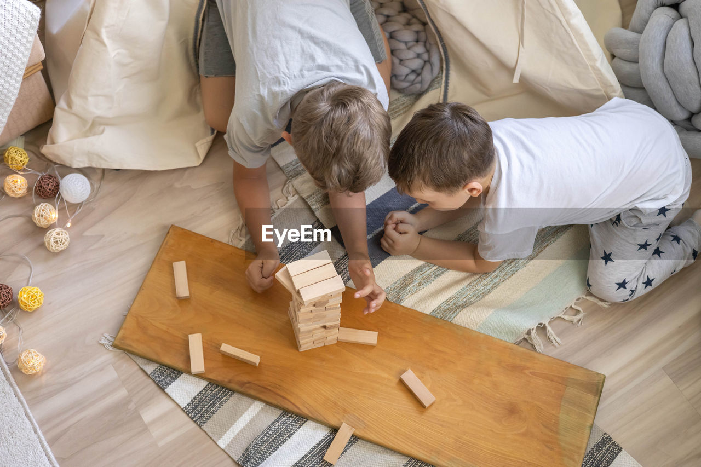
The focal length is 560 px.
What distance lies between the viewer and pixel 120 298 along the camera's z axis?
3.64 ft

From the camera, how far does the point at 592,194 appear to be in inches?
38.6

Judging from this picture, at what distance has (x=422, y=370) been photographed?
1.03 metres

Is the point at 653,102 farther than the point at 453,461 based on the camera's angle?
Yes

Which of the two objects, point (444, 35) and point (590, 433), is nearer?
point (590, 433)

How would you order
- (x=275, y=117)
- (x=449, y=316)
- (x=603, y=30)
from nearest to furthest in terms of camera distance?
(x=275, y=117) → (x=449, y=316) → (x=603, y=30)

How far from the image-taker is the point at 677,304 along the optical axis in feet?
3.77

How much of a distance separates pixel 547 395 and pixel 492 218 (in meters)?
0.35

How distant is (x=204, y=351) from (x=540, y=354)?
2.08 ft

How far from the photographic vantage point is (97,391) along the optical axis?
103 centimetres

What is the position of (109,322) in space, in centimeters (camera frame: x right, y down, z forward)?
(-47, 17, 109)

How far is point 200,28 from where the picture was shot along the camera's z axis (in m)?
1.17

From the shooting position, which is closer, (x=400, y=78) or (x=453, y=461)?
(x=453, y=461)

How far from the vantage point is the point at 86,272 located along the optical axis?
1134mm

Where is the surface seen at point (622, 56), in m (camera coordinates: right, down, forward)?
(0.61, -0.40, 1.25)

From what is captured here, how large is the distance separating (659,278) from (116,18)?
3.89ft

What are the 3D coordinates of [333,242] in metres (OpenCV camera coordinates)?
(-0.04, 0.02, 1.17)

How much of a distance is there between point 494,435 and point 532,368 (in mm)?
148

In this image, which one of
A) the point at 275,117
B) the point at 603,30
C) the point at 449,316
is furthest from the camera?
the point at 603,30

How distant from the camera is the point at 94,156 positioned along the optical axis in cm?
119

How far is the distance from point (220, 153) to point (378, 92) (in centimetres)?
48

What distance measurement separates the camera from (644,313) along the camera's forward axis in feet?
3.75

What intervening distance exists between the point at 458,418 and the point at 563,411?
0.19 meters
